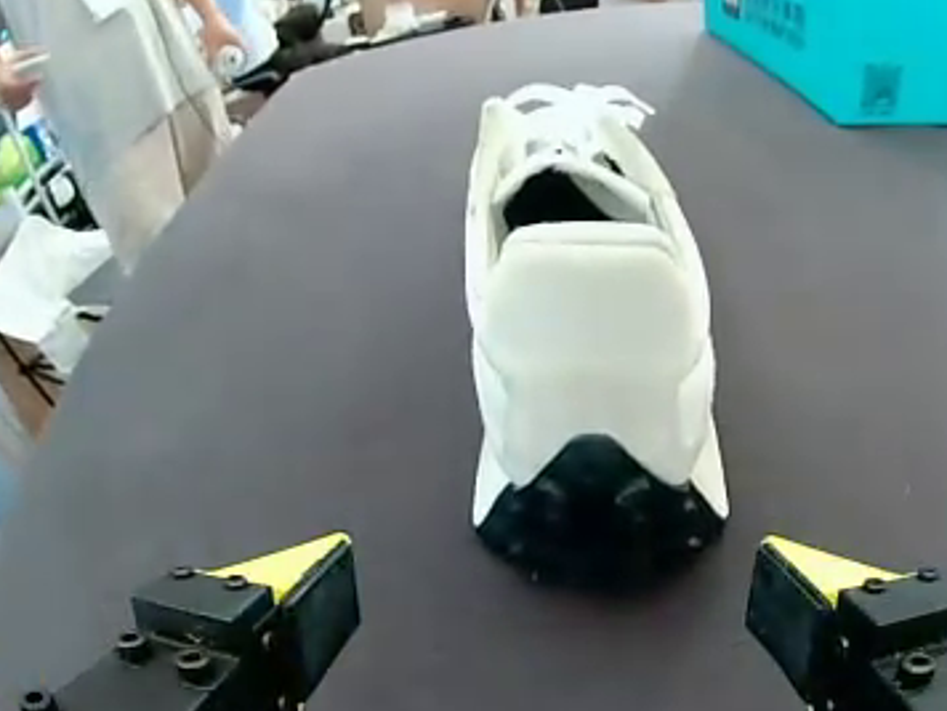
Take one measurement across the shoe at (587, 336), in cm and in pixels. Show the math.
Actual size ≈ 5.5 cm
Edge pixels: (471, 340), (710, 332)
Size in the image = √((710 − 471)² + (340 − 332)²) = 239 px
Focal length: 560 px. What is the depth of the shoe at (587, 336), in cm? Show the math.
Depth = focal length × actual size ÷ size in the image = 560 × 5.5 ÷ 239 = 12.9 cm
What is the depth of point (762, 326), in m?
0.26
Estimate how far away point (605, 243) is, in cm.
11.3
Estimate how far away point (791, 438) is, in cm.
21.4
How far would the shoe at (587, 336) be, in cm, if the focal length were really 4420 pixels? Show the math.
Depth = focal length × actual size ÷ size in the image = 4420 × 5.5 ÷ 239 = 101.7 cm
